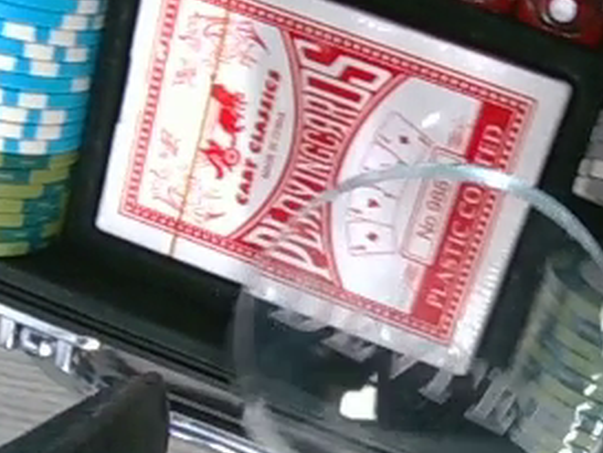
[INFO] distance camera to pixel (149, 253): 22 cm
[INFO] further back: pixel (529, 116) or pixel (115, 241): pixel (115, 241)
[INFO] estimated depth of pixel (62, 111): 21 cm
